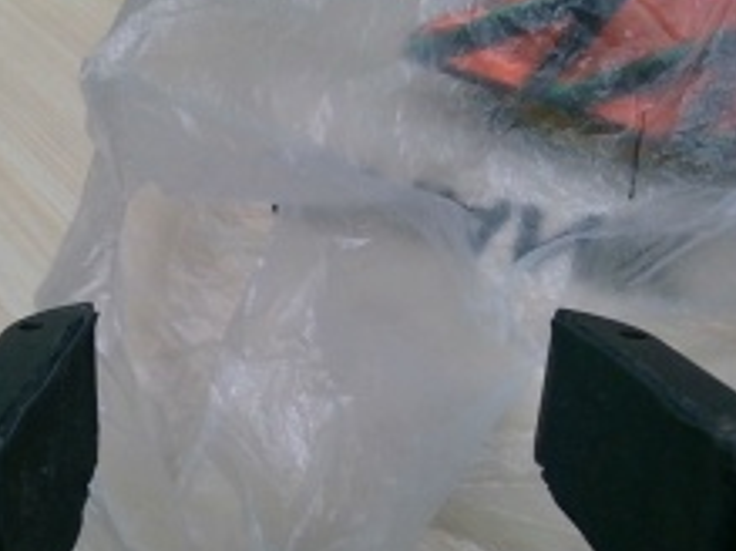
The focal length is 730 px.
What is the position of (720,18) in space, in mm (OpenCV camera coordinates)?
(100, -74, 232)

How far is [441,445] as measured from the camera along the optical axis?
180 millimetres

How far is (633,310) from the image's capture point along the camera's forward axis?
0.706ft

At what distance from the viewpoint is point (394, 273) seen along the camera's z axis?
213 millimetres

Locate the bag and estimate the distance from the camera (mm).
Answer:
[294,351], 194 mm

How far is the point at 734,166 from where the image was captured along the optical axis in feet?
0.775

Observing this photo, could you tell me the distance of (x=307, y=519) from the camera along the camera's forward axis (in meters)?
0.164

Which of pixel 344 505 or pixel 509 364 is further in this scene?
pixel 509 364

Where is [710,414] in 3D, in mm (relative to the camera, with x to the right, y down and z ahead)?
(33, 14, 78)

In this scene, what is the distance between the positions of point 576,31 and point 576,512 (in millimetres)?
178

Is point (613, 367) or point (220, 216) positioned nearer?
point (613, 367)

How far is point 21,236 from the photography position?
0.212m

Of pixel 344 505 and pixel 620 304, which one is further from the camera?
pixel 620 304

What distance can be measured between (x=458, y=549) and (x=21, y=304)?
0.133 m

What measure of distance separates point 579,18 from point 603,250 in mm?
72

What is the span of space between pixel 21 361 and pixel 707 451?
0.072m

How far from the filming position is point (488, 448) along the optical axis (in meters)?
0.182

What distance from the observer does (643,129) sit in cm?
23.9
